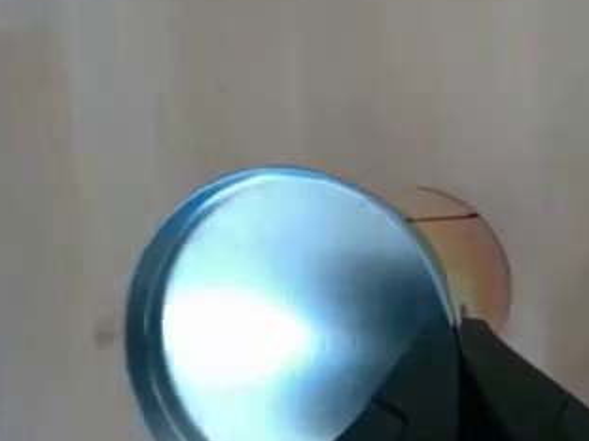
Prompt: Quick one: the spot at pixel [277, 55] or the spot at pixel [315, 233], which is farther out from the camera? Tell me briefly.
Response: The spot at pixel [277, 55], I'd say.

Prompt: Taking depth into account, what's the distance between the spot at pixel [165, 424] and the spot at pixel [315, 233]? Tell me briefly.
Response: It's about 2.0 inches.

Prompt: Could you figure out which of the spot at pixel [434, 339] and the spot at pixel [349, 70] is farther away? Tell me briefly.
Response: The farther one is the spot at pixel [349, 70].

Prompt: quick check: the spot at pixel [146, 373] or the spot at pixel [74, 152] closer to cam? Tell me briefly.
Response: I'd say the spot at pixel [146, 373].

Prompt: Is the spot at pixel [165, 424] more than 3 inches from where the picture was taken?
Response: yes

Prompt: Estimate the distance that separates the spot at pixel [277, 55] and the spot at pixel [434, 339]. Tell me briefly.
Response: That's roughly 7.0 inches.

